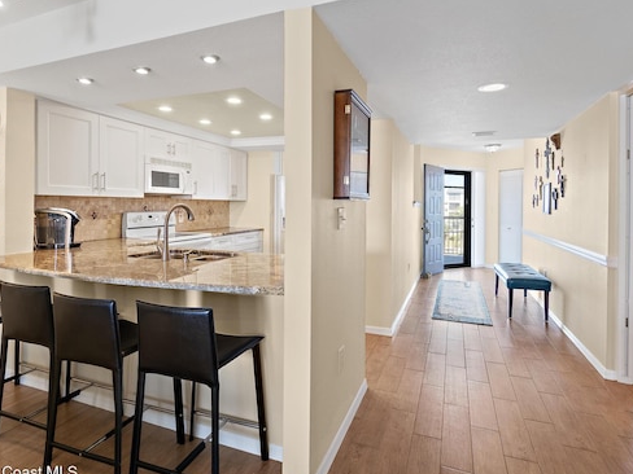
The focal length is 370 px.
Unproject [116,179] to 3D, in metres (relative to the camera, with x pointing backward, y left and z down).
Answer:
(-3.79, 2.05, -0.59)

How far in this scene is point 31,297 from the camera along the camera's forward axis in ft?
6.45

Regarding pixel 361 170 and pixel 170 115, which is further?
pixel 170 115

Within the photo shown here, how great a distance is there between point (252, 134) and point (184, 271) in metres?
3.56

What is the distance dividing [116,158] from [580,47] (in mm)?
3922

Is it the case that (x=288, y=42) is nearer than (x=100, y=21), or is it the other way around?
(x=288, y=42)

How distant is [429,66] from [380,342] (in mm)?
2507

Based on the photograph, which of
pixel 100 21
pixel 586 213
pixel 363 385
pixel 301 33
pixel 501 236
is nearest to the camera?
pixel 301 33

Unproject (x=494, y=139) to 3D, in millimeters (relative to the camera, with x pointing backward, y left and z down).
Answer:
(-4946, -2390, -1318)

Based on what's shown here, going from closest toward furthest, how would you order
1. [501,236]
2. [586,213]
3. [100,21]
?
1. [100,21]
2. [586,213]
3. [501,236]

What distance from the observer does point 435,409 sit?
2.48m

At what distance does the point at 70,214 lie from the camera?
312 centimetres

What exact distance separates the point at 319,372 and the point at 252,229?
4.38 metres

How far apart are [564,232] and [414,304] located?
1945mm

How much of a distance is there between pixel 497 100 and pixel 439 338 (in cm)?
228

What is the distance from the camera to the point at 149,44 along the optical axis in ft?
6.40

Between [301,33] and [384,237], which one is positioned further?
[384,237]

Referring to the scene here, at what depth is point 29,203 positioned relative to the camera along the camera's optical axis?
2.90 m

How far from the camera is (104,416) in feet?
7.85

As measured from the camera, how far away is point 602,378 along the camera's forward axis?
290cm

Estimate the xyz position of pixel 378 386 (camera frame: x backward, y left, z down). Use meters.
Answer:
(-2.80, -0.45, 1.10)

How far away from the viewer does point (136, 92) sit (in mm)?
2814

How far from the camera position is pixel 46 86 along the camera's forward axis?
268 cm
